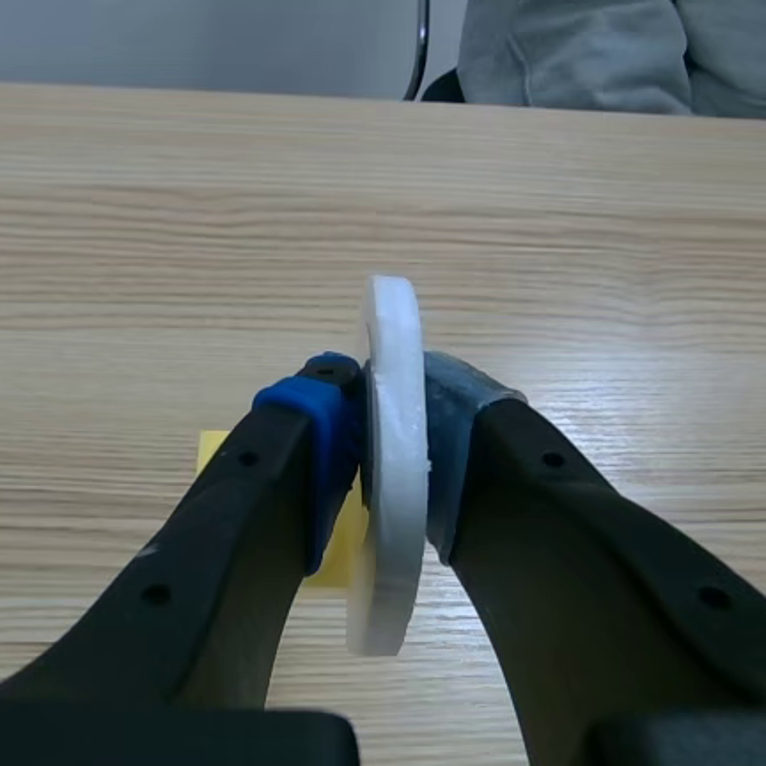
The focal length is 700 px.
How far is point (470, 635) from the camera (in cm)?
19.9
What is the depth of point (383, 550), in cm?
9.9
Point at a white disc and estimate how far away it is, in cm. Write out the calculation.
Pixel: (392, 344)
Endpoints: (382, 654), (403, 279)
Apparent span = sqrt((403 - 382)^2 + (654 - 279)^2) = 376 px
Real span: about 6.0 cm
Distance = focal length * real span / apparent span = 700 * 6.0 / 376 = 11.2 cm
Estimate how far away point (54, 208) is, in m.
0.286
